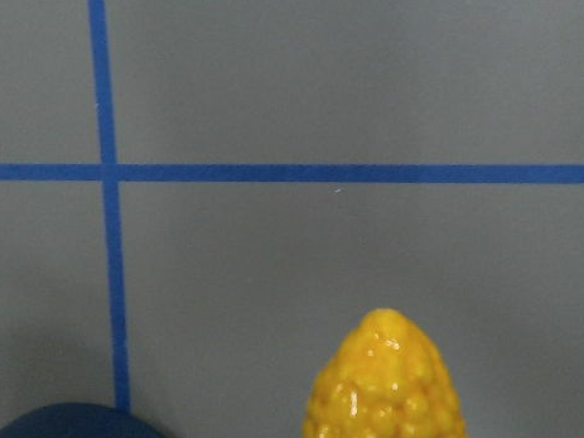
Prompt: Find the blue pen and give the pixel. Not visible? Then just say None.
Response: None

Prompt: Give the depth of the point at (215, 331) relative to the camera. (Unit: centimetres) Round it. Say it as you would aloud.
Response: Thirty-three centimetres.

